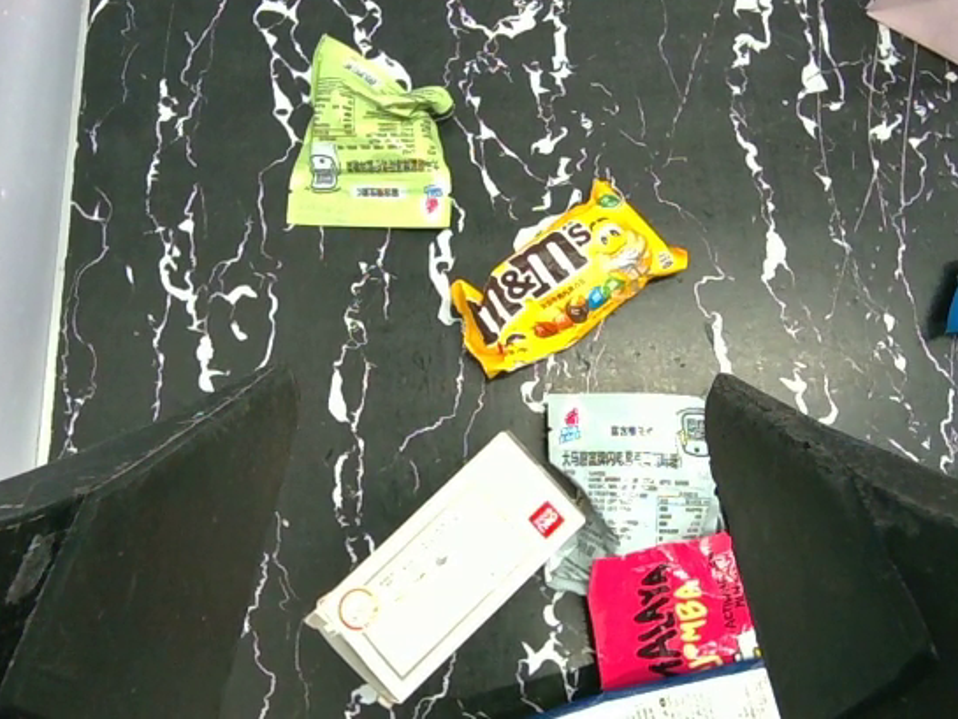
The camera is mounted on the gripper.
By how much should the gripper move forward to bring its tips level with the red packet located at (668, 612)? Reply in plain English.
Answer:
Something like 1.1 centimetres.
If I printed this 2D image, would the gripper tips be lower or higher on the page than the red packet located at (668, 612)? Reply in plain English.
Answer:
In the 2D image, the gripper tips appear higher than the red packet located at (668, 612).
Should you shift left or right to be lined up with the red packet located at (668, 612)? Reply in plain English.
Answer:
Confirmed: right.
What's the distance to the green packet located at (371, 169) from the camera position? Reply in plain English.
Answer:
I'd estimate 36.7 centimetres.
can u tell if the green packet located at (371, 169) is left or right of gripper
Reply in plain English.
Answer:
The answer is left.
